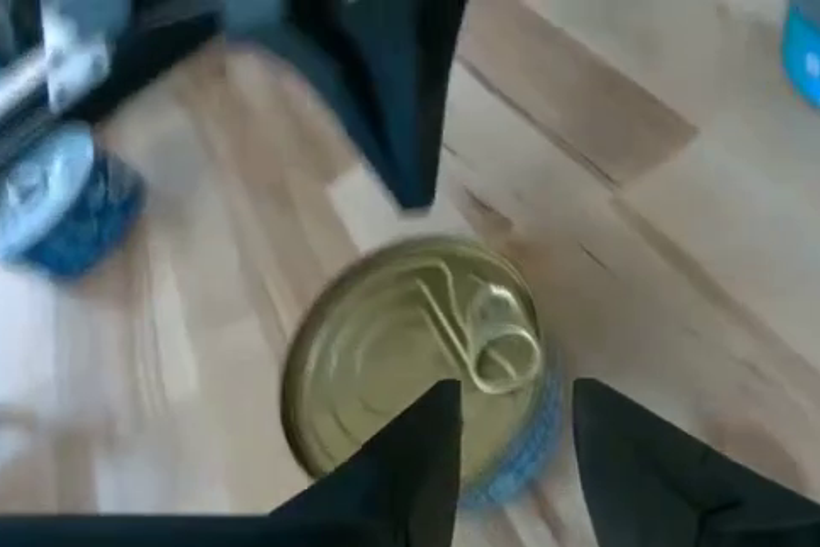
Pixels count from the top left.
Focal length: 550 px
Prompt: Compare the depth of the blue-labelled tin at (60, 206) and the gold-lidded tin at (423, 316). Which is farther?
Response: the blue-labelled tin

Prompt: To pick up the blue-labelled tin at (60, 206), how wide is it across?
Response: 7.4 centimeters

